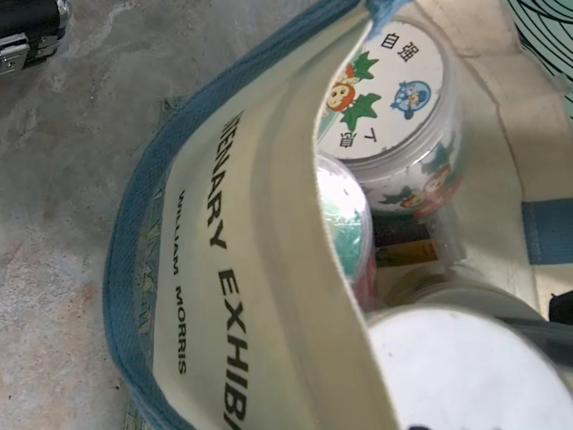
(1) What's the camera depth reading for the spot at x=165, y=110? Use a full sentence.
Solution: Seen from the camera, the spot at x=165, y=110 lies at a depth of 36.4cm.
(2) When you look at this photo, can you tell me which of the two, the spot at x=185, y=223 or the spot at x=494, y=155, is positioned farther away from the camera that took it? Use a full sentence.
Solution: Comparing how far the spot at x=185, y=223 and the spot at x=494, y=155 are from the camera, the farther is the spot at x=494, y=155.
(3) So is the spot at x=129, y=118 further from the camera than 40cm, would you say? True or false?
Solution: false
